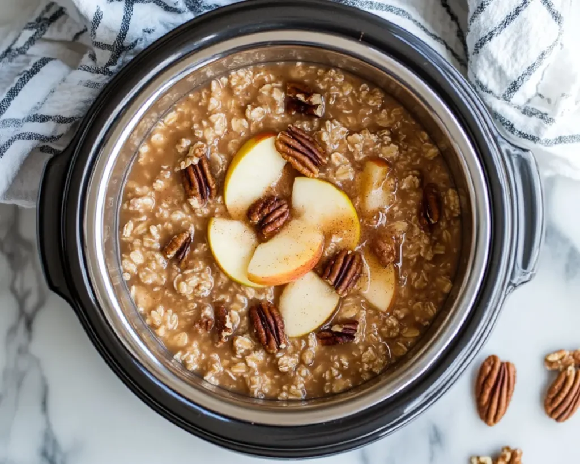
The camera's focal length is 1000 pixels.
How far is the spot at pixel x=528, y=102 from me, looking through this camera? Around 51.4 centimeters.
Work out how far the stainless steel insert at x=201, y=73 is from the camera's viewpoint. About 48.4 centimeters from the camera.
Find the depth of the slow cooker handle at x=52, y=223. It's about 47.9 centimeters away.
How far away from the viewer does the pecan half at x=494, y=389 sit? Its depth is about 53.0 centimeters.
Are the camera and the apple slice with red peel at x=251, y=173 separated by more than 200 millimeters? yes
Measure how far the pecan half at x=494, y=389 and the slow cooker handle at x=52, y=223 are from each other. Approximately 24.4 centimeters.
